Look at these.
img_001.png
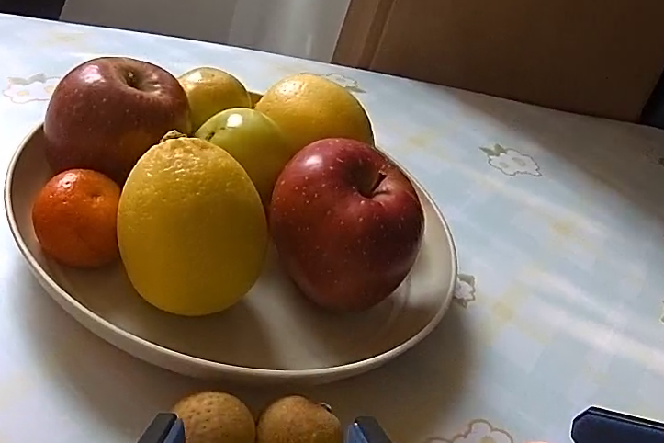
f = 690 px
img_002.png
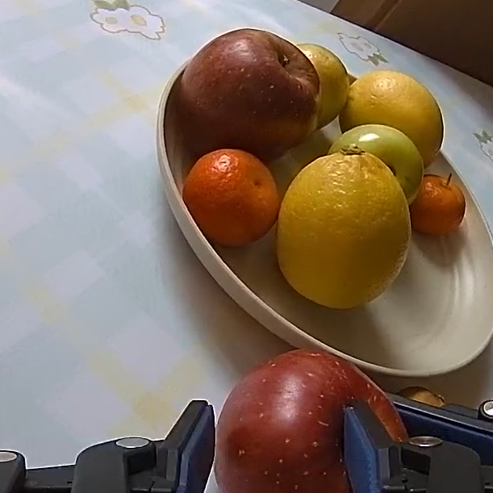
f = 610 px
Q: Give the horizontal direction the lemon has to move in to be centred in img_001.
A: Right.
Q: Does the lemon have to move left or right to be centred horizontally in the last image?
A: Left.
